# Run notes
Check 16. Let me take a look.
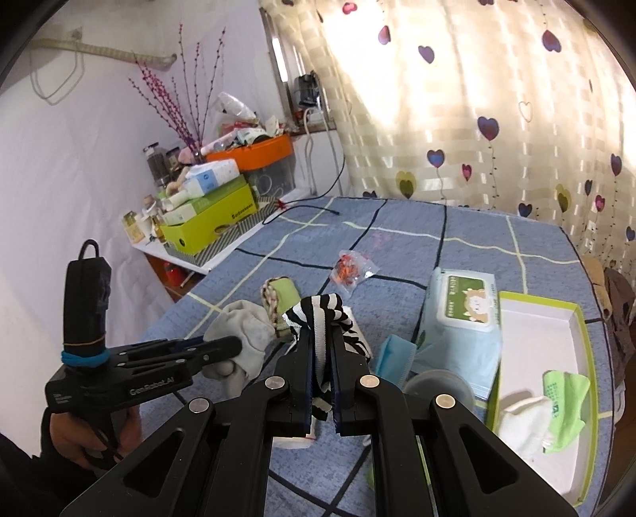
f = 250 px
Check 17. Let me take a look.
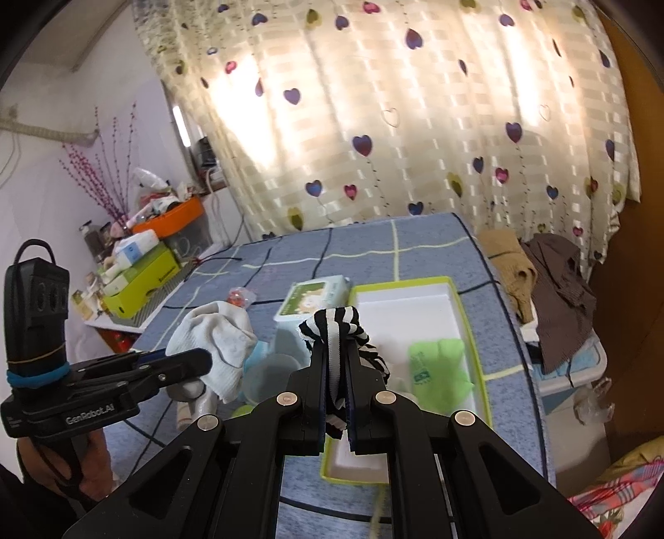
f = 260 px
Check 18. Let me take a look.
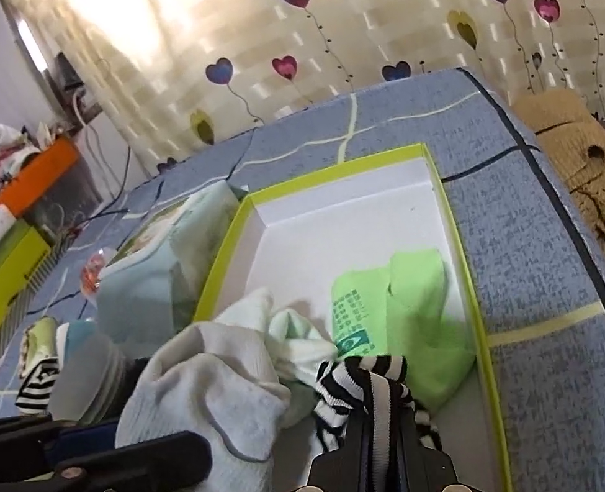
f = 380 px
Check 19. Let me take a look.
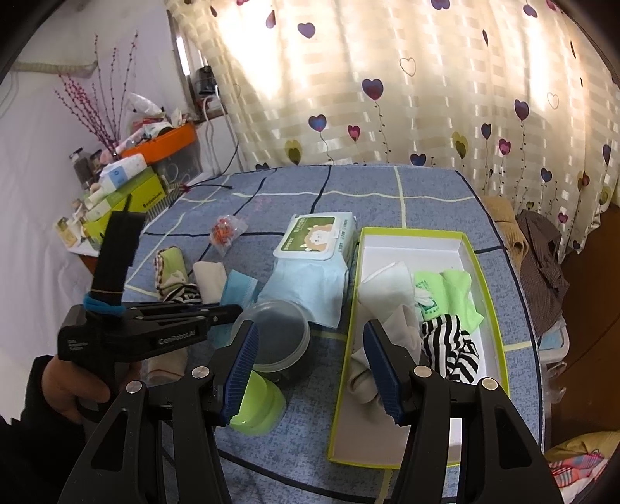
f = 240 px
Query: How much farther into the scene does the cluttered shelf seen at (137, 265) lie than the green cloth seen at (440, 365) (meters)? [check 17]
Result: 0.363 m
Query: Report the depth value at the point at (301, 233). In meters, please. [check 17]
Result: 0.722 m
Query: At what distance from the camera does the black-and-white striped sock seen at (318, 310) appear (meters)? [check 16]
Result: 0.118 m
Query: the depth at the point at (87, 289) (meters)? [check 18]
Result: 0.404 m
